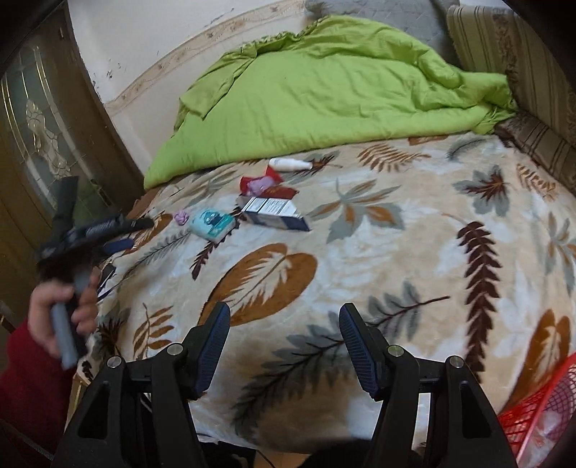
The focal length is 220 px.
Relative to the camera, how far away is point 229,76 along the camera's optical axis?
1.750 feet

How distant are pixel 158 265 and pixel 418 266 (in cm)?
40.7

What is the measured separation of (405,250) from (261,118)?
51.3cm

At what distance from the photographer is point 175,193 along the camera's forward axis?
1.983 feet

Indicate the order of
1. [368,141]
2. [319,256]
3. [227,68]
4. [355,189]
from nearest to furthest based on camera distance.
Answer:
[319,256], [355,189], [368,141], [227,68]

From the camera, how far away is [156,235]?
0.450m

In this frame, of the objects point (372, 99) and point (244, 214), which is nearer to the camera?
point (244, 214)

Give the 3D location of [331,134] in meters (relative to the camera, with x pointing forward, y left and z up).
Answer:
(0.484, -0.117, 0.283)

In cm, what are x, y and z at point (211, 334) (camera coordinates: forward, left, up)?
(8.9, 3.2, -3.7)

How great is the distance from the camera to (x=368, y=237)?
26.6 centimetres

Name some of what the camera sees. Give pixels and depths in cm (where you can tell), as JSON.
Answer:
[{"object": "white bottle", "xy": [289, 164], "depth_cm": 45.5}, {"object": "leaf-patterned blanket", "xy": [360, 252], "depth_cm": 25.2}, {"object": "small purple wad", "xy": [180, 217], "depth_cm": 45.6}, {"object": "door", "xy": [43, 143]}, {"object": "crumpled green quilt", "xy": [324, 90], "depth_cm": 49.8}, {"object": "striped cushion", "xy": [504, 47]}]

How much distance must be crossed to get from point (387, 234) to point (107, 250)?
0.397 m

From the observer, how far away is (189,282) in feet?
0.987

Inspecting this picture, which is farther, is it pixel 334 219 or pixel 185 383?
pixel 334 219

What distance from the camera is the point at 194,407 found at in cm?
18.1

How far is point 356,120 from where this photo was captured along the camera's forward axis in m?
0.475

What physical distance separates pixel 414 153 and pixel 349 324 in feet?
1.420

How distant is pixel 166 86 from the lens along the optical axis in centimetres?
74.9
